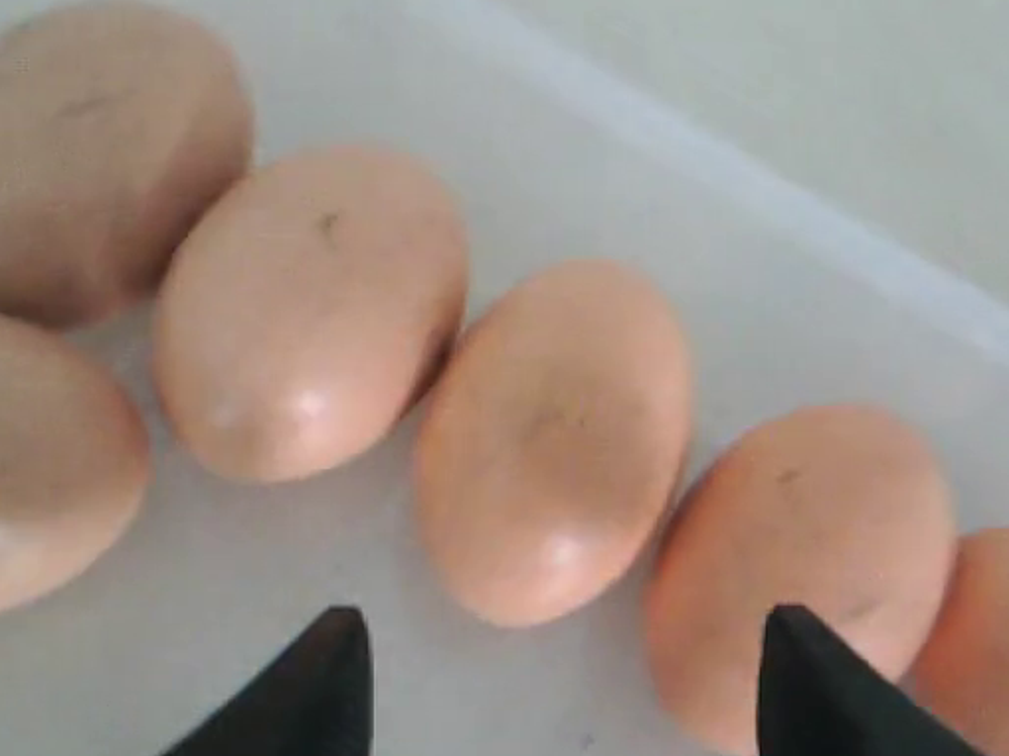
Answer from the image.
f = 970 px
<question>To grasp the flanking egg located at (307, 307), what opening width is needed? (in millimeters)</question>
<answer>The true width of the flanking egg located at (307, 307) is 54 mm.</answer>
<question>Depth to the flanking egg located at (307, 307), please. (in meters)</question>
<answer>The flanking egg located at (307, 307) sits 0.139 m from the camera.</answer>
